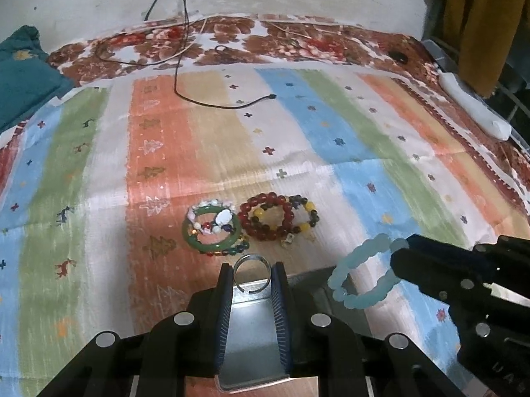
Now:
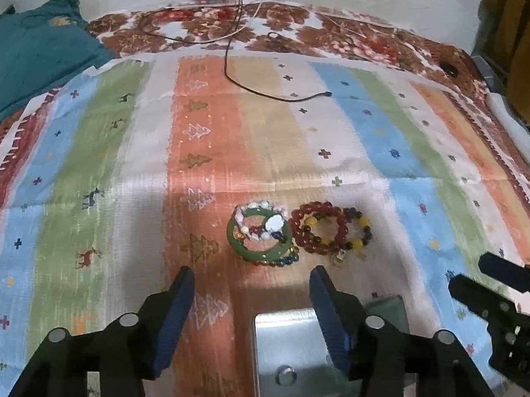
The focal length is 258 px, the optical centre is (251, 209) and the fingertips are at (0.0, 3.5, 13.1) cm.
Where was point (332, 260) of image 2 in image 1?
[281, 244]
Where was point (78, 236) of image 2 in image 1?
[55, 251]
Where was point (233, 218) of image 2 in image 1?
[187, 218]
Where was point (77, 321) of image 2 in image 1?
[60, 326]
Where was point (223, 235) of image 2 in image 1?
[179, 233]
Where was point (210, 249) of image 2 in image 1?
[168, 246]
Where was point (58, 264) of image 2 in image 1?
[40, 278]
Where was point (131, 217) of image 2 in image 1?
[99, 228]
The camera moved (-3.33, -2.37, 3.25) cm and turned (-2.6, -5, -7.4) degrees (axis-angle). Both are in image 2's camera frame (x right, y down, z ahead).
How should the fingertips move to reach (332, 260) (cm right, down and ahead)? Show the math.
In image 1: (281, 244)
Lens distortion: too large to triangulate
Estimated depth ≈ 29.0 cm
Right of the camera ≈ 9.5 cm
Down from the camera ≈ 6.0 cm
From the fingertips = (right, down, depth) - fingertips = (9.5, 6.0, 29.0) - (0.0, 3.5, 13.1) = (9.5, 2.5, 15.9) cm
Between the fingers? no
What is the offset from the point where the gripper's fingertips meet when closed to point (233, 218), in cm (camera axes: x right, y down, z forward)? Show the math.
In image 1: (187, 218)
Lens distortion: too large to triangulate
Estimated depth ≈ 30.4 cm
Right of the camera = (x - centre x) · depth / focal length = (233 - 251) · 30.4 / 258 = -2.1 cm
Down from the camera = (y - centre y) · depth / focal length = (218 - 209) · 30.4 / 258 = 1.1 cm
From the fingertips = (right, down, depth) - fingertips = (-2.1, 1.1, 30.4) - (0.0, 3.5, 13.1) = (-2.1, -2.4, 17.3) cm
Between the fingers? no
